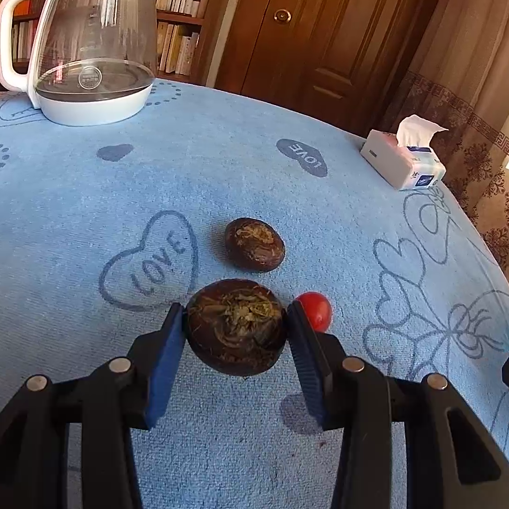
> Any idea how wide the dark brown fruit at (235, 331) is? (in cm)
About 3.7 cm.
